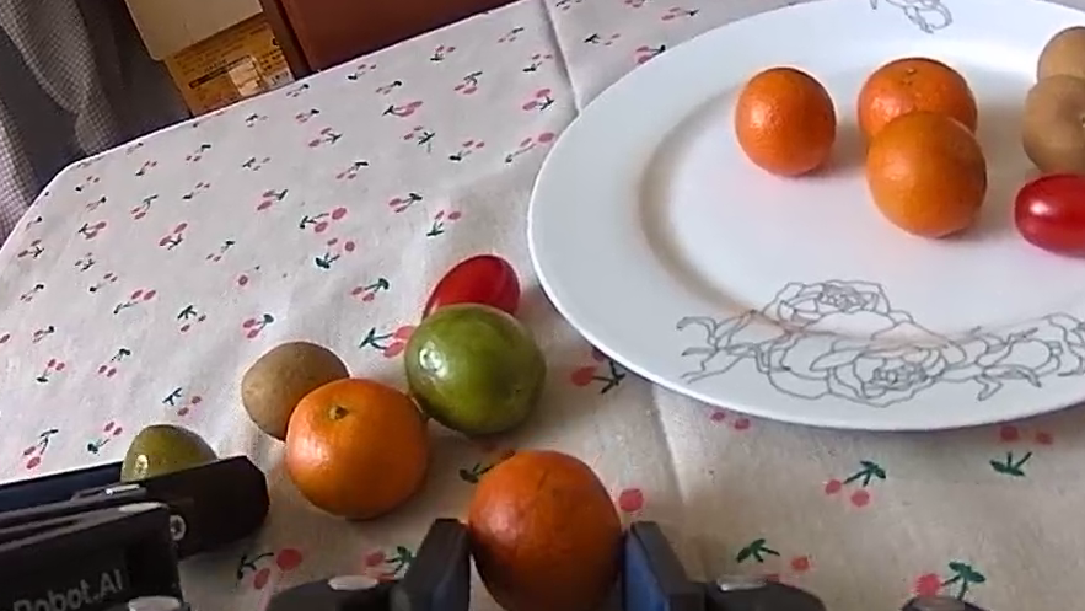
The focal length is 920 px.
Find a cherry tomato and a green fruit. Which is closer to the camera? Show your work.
Cherry tomato: pixel (487, 280), depth ≈ 23.5 cm
Green fruit: pixel (473, 358), depth ≈ 20.0 cm
Depths: 20.0 < 23.5
Answer: green fruit
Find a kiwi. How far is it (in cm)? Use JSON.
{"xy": [1067, 124], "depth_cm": 19.9}
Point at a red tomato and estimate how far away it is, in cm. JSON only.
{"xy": [1067, 214], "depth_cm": 18.2}
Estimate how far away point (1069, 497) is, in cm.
15.0
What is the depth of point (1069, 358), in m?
0.159
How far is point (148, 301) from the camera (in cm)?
31.4
